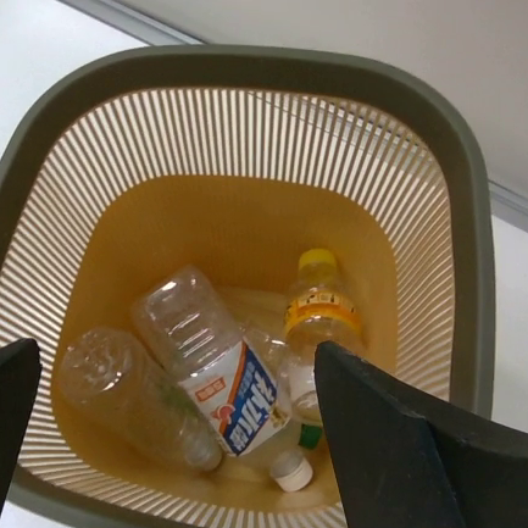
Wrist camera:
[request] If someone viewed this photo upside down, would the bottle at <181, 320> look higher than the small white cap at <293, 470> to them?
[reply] no
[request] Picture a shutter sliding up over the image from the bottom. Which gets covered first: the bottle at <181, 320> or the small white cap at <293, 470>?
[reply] the small white cap
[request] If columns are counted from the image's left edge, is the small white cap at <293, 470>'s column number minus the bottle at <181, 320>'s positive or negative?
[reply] positive
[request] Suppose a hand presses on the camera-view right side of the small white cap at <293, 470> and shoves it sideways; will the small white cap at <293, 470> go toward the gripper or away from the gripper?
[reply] toward the gripper
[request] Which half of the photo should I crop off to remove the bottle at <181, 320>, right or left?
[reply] left
